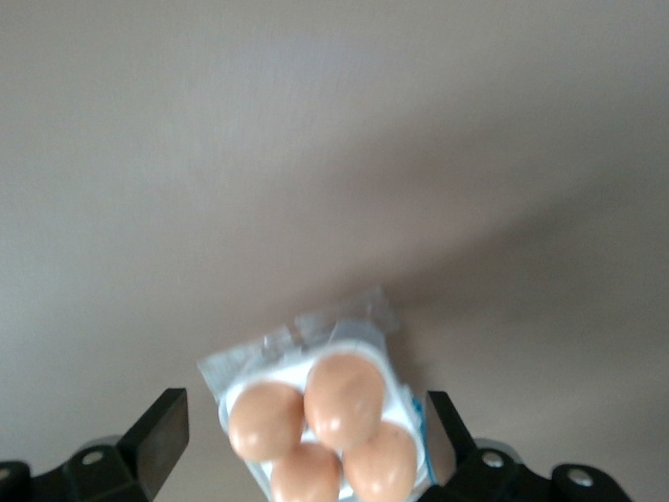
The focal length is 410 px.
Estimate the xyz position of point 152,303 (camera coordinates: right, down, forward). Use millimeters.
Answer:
(-118, 33, 258)

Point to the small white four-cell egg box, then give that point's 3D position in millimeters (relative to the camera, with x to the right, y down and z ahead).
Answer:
(314, 418), at (-12, 84, 204)

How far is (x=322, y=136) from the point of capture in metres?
0.218

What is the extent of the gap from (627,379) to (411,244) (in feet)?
0.503

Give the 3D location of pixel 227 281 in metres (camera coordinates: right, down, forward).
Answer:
(-0.067, 0.018, 0.248)

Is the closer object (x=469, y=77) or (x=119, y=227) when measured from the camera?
(x=469, y=77)

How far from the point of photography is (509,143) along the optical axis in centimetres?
20.9

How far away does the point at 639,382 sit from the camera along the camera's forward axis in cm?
23.8

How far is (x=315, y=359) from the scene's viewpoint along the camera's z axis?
0.726 feet

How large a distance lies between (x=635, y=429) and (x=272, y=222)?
0.254 m

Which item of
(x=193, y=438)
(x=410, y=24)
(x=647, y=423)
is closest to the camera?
(x=410, y=24)

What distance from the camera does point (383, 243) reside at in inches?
9.09

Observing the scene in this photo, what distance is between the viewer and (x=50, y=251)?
255mm

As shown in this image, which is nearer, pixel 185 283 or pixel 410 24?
pixel 410 24

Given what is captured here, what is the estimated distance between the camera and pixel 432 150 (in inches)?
8.44

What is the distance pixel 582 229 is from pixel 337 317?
146mm

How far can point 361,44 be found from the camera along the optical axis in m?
0.204

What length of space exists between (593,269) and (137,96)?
0.271 metres
